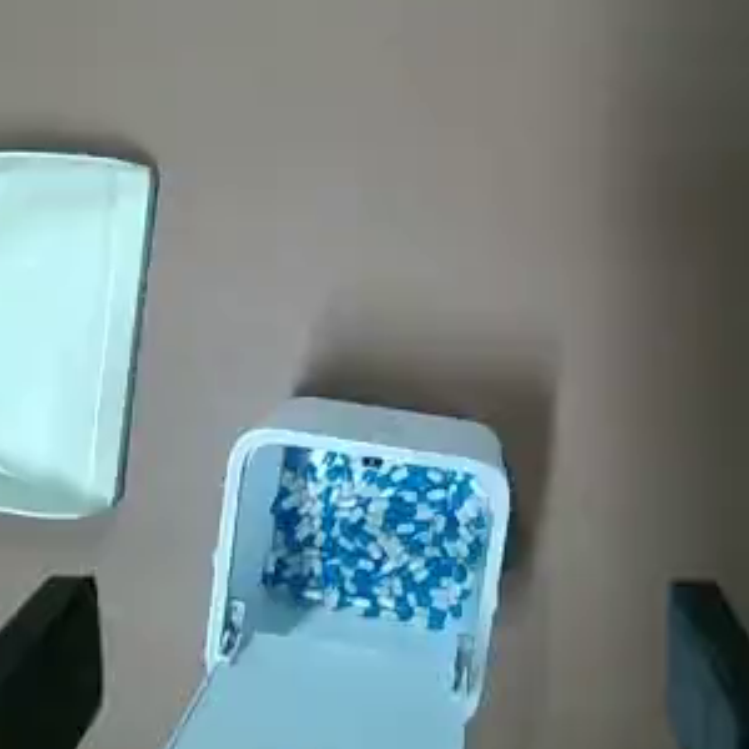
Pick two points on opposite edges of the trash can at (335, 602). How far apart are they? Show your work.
Real span ≈ 14.9 cm
Edge pixels: (213, 581), (491, 630)
Span in the image = √((491 - 213)² + (630 - 581)²) = 282 px
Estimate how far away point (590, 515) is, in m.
0.63
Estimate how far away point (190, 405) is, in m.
0.63
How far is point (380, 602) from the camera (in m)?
0.62
